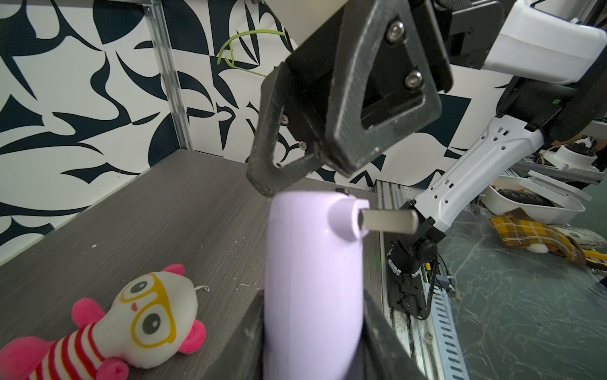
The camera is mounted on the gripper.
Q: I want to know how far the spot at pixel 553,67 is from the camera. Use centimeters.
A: 23.5
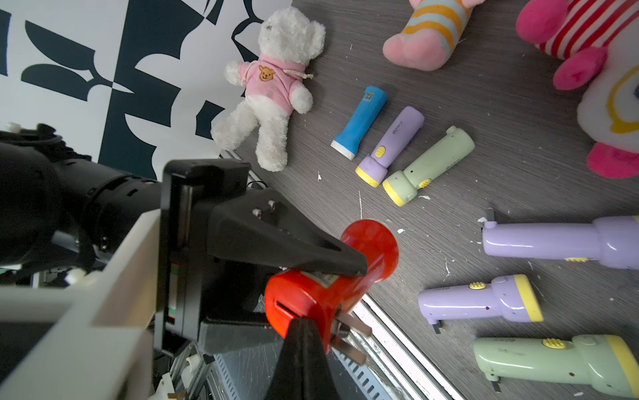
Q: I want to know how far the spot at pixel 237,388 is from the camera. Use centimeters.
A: 57.3
